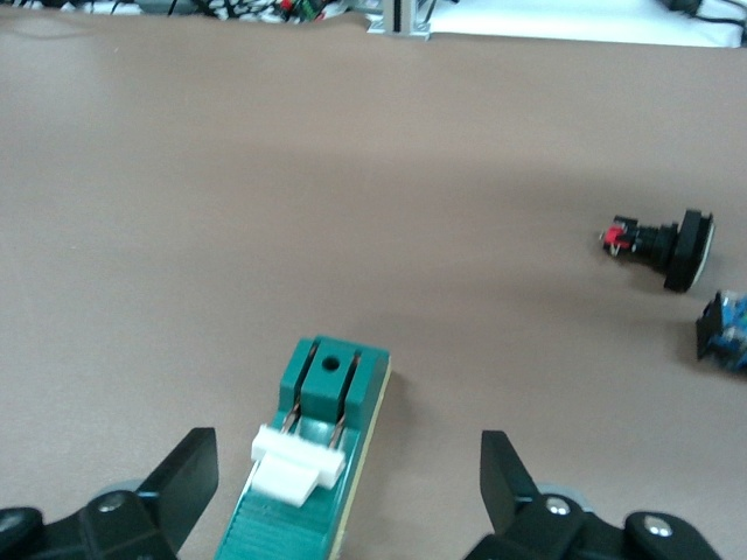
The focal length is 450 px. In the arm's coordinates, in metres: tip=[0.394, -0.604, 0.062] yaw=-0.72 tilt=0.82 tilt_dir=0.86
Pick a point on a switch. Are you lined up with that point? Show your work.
Switch: at (286, 469)
Spot straight below the gripper: (358, 510)
Gap right in the image ~ -0.027 m
Gap up in the image ~ 0.003 m
Image right, in the arm's axes = (cos(yaw), sin(yaw)) = (cos(-0.72), sin(-0.72)) = (0.752, -0.659)
Image up, in the arm's axes = (-sin(yaw), cos(yaw)) = (0.659, 0.752)
Move = gap right * image right + gap up * image up = -0.027 * (0.752, -0.659) + 0.003 * (0.659, 0.752) = (-0.018, 0.020) m
New position = tip + move = (0.394, -0.604) + (-0.018, 0.020) = (0.376, -0.584) m
Distance to move = sqrt((-0.018)**2 + 0.020**2) = 0.027 m
Lined up (within 0.02 m)? 0.027 >= 0.02, so no
